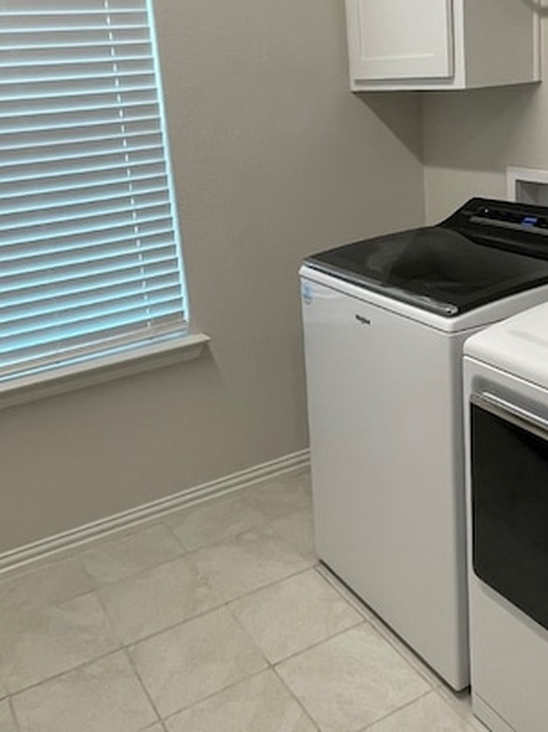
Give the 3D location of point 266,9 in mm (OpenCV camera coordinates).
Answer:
(-22, -1089, 2355)

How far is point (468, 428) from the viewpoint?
5.37 feet

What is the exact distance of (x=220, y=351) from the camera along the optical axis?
2.65 meters

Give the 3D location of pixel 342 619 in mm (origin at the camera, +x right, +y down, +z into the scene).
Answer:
(188, 666, 2227)

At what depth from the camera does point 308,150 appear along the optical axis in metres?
2.55

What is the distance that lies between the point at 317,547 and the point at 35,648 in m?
0.80

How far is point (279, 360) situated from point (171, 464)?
0.49 m

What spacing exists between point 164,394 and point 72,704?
0.91 m

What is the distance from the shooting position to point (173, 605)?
7.71ft

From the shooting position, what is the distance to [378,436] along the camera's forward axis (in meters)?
1.94

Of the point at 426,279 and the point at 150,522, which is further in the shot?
the point at 150,522

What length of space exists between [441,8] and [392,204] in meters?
0.81

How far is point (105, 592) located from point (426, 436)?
116 cm

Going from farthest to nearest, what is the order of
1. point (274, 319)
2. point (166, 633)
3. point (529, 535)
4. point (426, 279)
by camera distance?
point (274, 319)
point (166, 633)
point (426, 279)
point (529, 535)

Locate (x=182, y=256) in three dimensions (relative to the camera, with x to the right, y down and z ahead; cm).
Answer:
(-28, -35, 250)

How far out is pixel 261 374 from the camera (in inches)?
108

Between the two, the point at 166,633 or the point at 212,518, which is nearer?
the point at 166,633

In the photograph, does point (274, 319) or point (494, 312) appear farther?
point (274, 319)

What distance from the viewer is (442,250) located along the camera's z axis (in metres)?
2.07

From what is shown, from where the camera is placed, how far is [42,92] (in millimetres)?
2187

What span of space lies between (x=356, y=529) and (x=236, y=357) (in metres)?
0.77

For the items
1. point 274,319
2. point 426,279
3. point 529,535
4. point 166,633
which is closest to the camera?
point 529,535

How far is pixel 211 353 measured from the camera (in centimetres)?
264
